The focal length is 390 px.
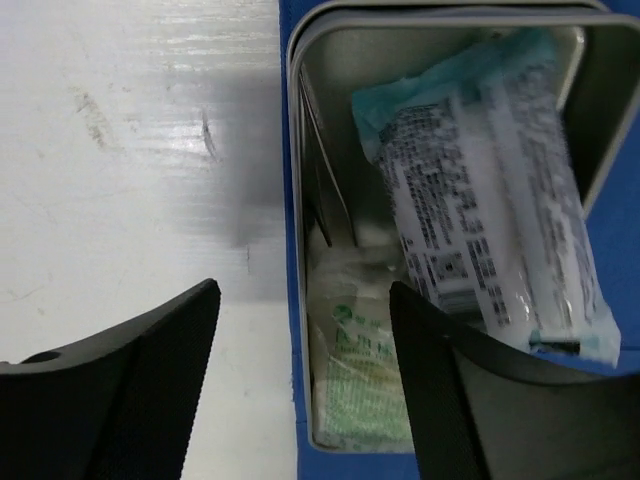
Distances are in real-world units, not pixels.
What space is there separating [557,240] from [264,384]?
176mm

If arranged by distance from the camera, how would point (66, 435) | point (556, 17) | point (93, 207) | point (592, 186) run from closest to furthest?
point (66, 435) < point (556, 17) < point (592, 186) < point (93, 207)

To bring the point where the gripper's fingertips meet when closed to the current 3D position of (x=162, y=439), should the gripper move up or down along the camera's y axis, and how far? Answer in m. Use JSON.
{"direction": "down", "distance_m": 0.033}

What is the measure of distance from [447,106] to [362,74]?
0.029 metres

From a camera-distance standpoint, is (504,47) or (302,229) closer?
(504,47)

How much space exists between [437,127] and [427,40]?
27 mm

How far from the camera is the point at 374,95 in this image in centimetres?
11.7

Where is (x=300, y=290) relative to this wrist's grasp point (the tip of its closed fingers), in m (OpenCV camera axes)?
(-0.001, 0.001, 0.004)

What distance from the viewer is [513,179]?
0.331ft

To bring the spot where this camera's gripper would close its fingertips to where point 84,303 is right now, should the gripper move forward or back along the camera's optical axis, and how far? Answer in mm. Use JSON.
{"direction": "forward", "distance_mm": 37}

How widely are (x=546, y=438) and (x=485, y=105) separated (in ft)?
0.260

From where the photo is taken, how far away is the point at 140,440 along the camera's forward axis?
0.087 m

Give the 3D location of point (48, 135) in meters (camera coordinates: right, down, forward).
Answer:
(-0.094, -0.037, 0.135)

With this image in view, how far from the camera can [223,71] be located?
12.1 centimetres

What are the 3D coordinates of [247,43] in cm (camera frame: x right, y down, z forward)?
(-2.1, -6.0, 11.6)

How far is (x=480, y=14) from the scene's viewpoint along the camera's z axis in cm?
9.8

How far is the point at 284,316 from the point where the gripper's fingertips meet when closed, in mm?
45

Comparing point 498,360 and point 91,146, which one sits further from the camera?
point 91,146

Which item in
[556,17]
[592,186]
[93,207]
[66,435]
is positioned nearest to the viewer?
[66,435]

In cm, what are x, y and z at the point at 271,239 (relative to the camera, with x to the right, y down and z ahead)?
(-1.9, -0.1, 16.1)

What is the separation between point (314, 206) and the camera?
142 millimetres

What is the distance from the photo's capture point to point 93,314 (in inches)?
7.50

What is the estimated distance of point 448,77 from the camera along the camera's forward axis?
10.8 cm

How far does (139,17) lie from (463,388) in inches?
5.07

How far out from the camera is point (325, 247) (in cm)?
15.0

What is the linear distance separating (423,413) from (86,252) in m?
0.148

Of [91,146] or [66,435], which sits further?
[91,146]
